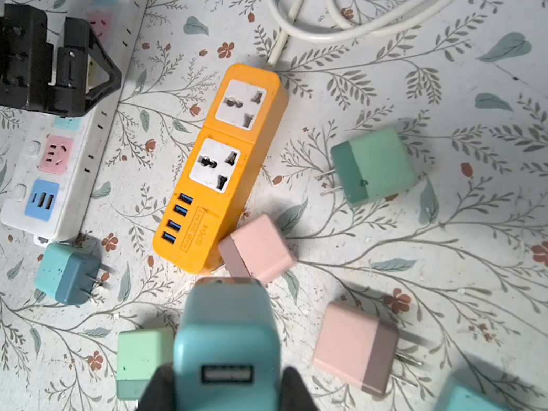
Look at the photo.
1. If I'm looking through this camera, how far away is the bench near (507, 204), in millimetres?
231 millimetres
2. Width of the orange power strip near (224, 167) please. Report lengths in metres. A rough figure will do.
0.06 metres
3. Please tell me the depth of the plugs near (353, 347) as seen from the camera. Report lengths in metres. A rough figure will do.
0.22 metres
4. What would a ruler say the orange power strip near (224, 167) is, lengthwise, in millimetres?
158 millimetres
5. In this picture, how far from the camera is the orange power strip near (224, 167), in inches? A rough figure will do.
11 inches
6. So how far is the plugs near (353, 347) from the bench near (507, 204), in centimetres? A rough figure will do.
13 centimetres
